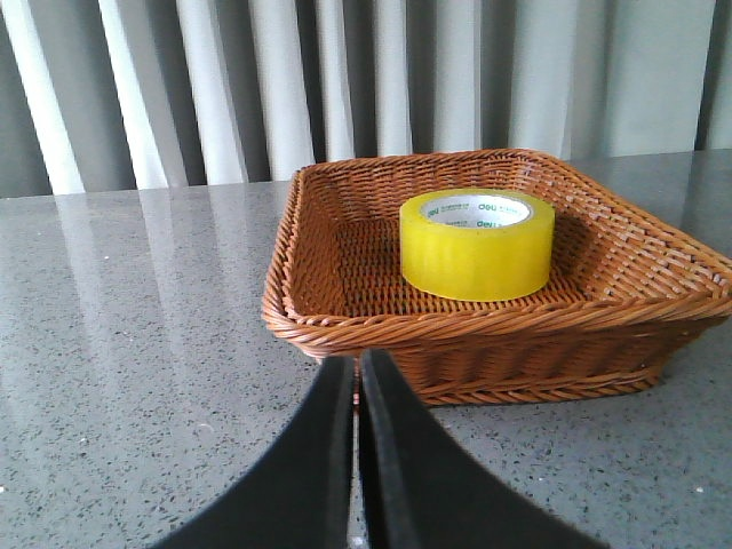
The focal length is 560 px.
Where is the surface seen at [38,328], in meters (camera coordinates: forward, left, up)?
(0.409, 0.238, -0.058)

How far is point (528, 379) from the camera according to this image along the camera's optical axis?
0.288m

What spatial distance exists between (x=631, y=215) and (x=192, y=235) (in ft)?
1.339

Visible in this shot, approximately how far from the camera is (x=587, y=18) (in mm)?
715

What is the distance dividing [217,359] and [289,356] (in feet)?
0.151

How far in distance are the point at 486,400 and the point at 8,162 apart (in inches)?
29.57

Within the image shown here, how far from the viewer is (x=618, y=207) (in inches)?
15.33

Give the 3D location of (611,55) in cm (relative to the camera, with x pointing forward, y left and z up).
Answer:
(75.3, -32.6, 25.8)

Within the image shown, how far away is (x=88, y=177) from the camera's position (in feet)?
2.466

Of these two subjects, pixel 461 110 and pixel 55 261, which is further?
pixel 461 110

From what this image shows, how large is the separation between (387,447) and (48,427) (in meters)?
0.296

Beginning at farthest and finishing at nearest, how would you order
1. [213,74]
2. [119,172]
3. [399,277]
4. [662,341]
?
[119,172], [213,74], [399,277], [662,341]

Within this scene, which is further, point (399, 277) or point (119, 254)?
point (119, 254)

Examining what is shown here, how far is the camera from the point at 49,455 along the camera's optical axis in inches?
11.20

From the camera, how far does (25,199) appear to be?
740 millimetres

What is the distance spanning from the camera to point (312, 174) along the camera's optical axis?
1.762 ft

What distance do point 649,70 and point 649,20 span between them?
63mm

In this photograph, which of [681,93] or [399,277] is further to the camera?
[681,93]

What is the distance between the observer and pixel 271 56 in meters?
0.718

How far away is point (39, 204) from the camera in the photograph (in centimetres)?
71.8

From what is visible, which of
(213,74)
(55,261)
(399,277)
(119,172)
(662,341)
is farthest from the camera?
(119,172)

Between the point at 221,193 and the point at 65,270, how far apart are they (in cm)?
24.5

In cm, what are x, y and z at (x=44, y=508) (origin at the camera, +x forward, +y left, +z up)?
(25.3, 14.5, -11.6)
